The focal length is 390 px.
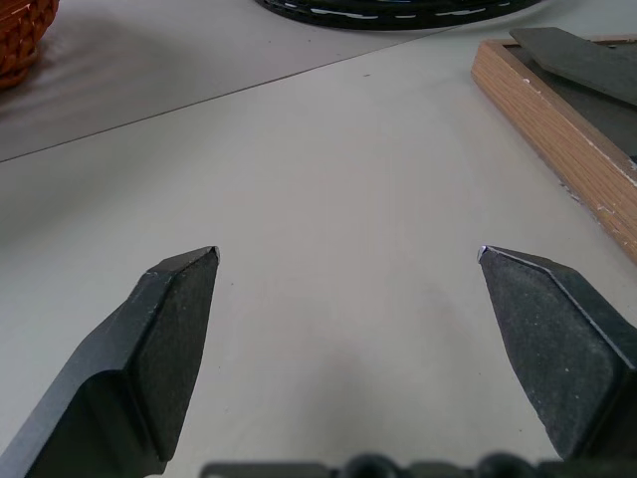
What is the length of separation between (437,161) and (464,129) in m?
0.03

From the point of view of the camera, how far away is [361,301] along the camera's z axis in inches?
5.51

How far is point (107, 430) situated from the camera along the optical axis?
6.1cm

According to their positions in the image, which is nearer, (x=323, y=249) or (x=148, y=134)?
(x=323, y=249)

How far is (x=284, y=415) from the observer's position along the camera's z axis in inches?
4.46

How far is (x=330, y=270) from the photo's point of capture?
149mm

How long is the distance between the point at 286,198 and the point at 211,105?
0.09 m

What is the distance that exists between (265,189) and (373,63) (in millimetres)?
132

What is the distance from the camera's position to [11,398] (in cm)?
11.6

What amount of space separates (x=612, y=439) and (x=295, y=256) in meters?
0.11

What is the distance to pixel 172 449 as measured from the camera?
0.241 feet

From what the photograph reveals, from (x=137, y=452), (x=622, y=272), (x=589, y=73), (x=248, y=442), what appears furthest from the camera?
(x=589, y=73)

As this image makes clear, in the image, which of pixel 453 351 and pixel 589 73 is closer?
pixel 453 351

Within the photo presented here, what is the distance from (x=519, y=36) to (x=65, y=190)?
25.1 cm

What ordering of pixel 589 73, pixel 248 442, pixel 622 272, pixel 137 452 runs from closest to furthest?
pixel 137 452
pixel 248 442
pixel 622 272
pixel 589 73

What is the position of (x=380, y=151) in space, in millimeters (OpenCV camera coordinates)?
(31, -44, 195)

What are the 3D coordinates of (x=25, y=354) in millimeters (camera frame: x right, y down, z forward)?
(-95, 37, 125)

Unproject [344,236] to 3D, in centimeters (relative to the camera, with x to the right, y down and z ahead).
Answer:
(1.1, -0.2, 16.0)

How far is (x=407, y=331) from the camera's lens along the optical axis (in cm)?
13.2

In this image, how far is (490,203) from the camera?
17.2 cm

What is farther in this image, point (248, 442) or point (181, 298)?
point (248, 442)

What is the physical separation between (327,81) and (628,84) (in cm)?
15.3

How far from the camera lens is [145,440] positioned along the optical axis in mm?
68
